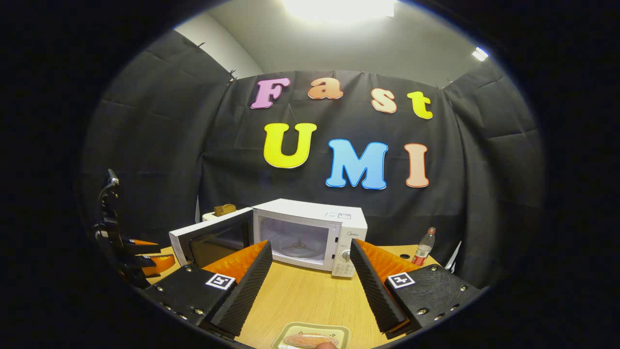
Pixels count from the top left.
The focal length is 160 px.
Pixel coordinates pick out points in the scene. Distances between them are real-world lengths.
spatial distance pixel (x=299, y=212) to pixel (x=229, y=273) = 466 mm.
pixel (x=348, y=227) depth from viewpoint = 415 mm.
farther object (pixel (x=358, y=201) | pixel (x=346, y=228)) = Pixel (x=358, y=201).
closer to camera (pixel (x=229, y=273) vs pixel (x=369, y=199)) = Pixel (x=229, y=273).
